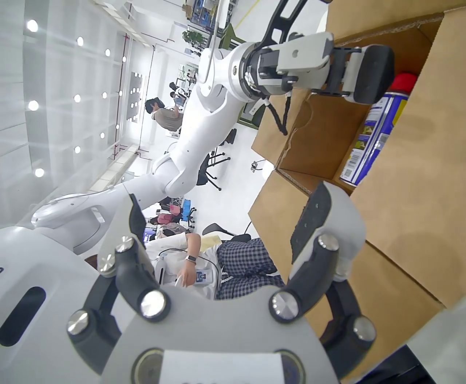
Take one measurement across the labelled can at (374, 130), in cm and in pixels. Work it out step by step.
Real size ~ 15.5 cm
Edge pixels: (347, 183), (395, 92)
Size in the image = sqrt((395 - 347)**2 + (183 - 92)**2) = 103 px
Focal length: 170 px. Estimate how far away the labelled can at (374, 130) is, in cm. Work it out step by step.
Depth = focal length * real size / size in the image = 170 * 15.5 / 103 = 25.6 cm
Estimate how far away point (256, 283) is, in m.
0.808
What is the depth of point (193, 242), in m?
0.958
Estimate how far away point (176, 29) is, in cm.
511.0
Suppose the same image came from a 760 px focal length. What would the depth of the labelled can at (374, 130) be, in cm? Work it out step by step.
Depth = focal length * real size / size in the image = 760 * 15.5 / 103 = 114.4 cm
